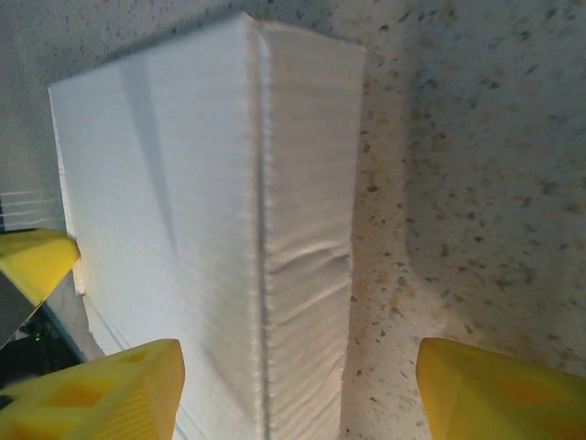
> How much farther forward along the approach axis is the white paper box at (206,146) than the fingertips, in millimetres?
16 mm
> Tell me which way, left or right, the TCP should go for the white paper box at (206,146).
left
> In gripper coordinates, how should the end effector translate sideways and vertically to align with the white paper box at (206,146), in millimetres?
22 mm to the left / 51 mm up
